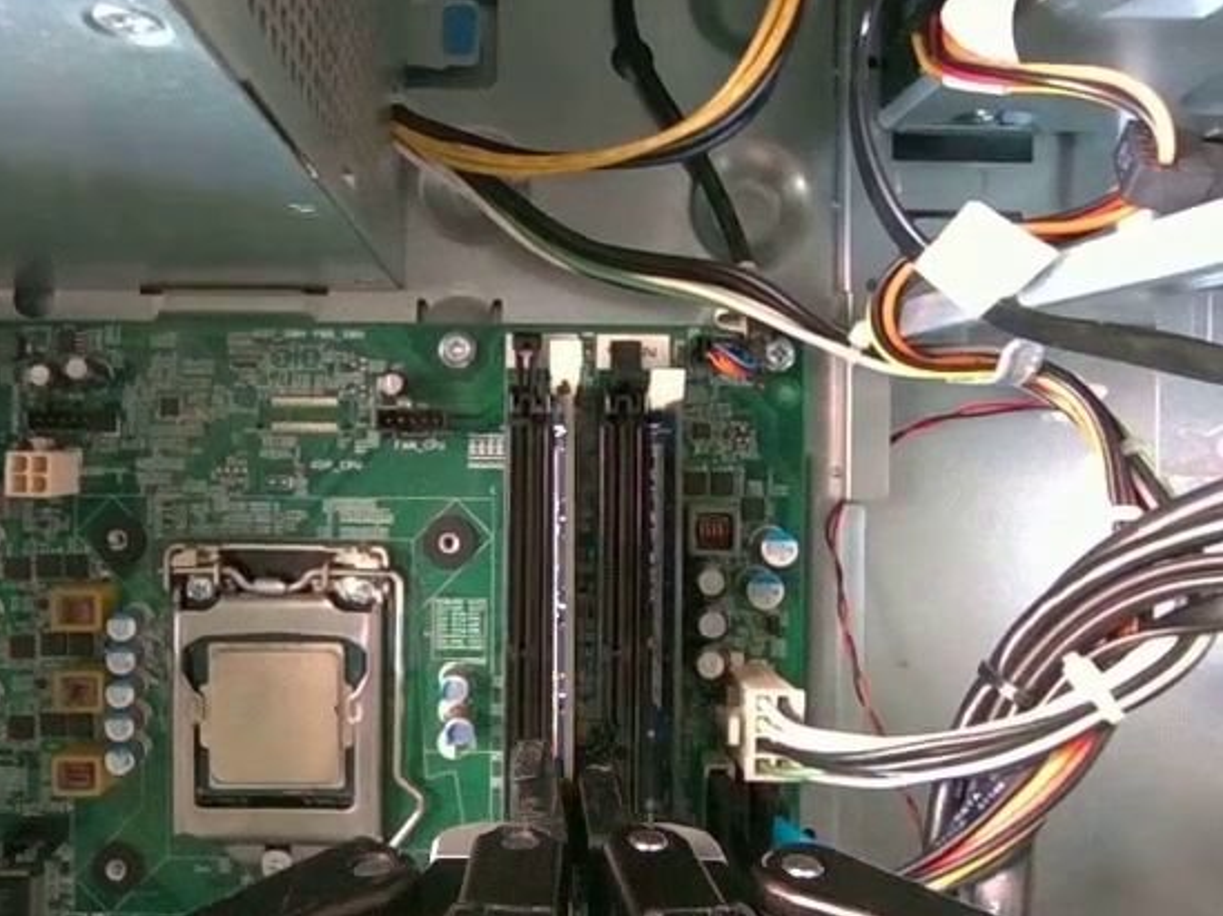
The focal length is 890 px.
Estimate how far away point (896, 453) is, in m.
0.21
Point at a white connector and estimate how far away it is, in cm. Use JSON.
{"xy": [760, 694], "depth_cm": 17.8}
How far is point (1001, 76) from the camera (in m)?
0.14
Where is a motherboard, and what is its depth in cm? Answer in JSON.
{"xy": [186, 605], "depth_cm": 19.8}
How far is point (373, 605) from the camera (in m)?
0.20
